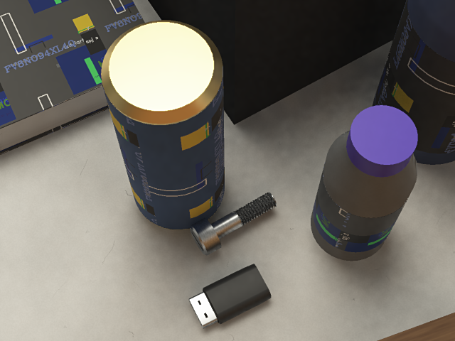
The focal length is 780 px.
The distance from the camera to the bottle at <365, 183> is 35.9 cm.
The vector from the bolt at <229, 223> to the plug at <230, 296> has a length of 4.1 cm.
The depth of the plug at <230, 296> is 41.8 cm.
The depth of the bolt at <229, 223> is 43.2 cm.
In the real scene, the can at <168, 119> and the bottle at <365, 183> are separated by 9.8 cm, point to point.
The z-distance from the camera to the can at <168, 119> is 32.7 cm.
